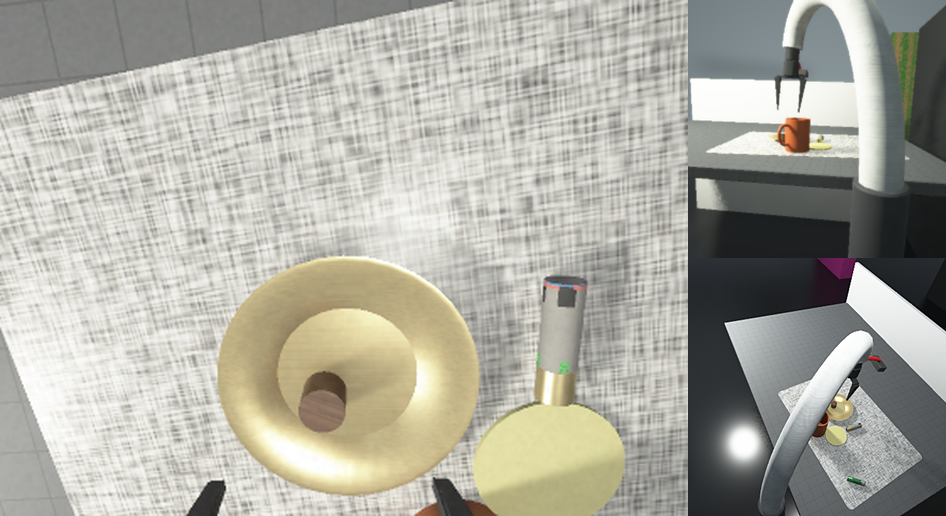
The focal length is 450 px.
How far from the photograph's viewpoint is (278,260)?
25.4cm

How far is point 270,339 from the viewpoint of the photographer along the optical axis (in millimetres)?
254

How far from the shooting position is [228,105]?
0.786 ft

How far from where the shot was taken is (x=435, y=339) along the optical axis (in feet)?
0.82

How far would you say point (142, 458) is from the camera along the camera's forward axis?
0.921 ft

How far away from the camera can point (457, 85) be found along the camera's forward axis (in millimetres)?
235

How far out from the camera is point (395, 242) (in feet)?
0.82
